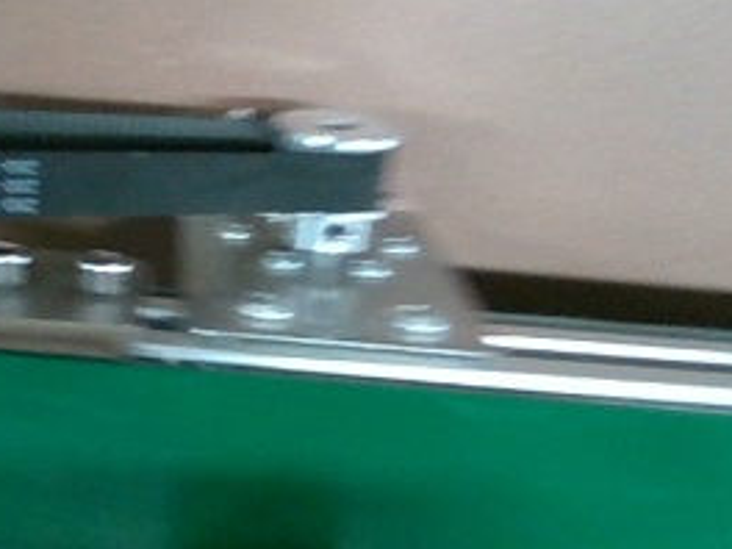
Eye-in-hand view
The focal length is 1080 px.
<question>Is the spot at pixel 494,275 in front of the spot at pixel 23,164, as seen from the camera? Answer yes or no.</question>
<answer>no</answer>
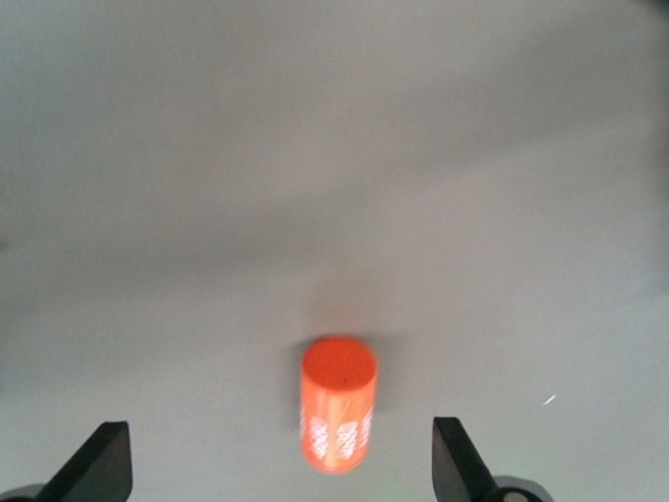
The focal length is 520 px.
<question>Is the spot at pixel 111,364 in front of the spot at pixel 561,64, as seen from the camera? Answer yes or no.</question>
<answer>no</answer>
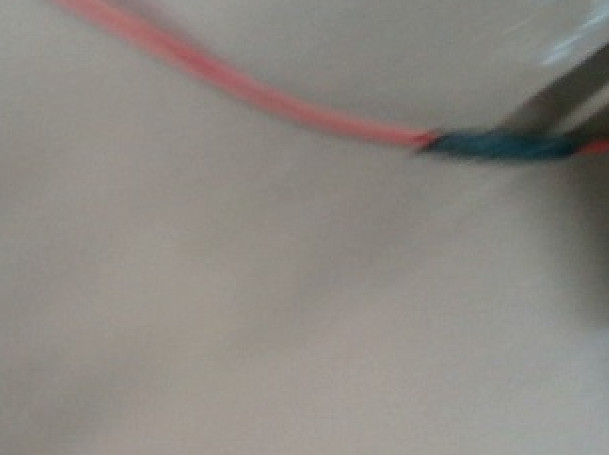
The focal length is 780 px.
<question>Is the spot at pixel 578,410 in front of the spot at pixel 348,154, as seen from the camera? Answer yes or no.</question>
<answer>no</answer>
